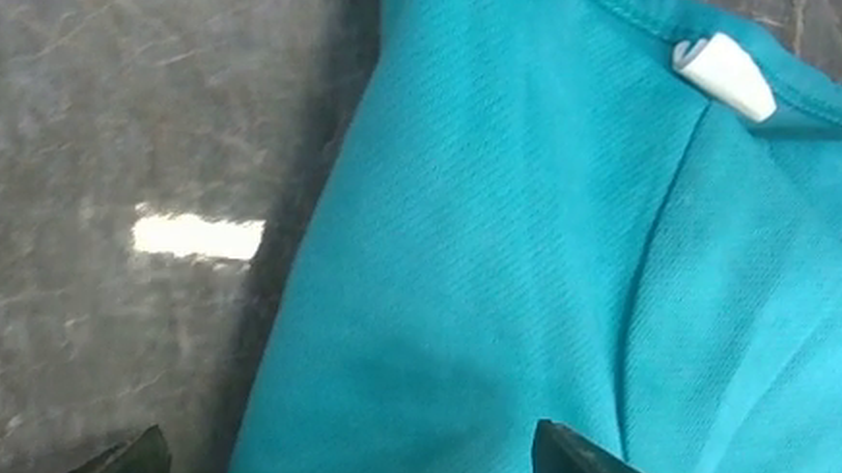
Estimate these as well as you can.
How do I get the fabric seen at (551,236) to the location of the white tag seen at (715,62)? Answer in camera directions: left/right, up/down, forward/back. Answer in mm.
48 mm to the right, 48 mm up, 27 mm forward
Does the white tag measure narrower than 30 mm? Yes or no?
yes
